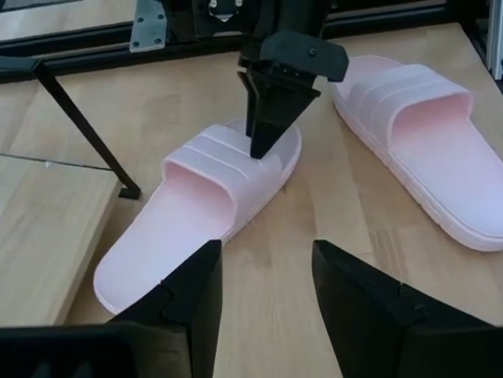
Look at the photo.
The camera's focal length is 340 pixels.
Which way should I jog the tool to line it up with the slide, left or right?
Left.

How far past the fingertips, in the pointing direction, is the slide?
21.0cm.

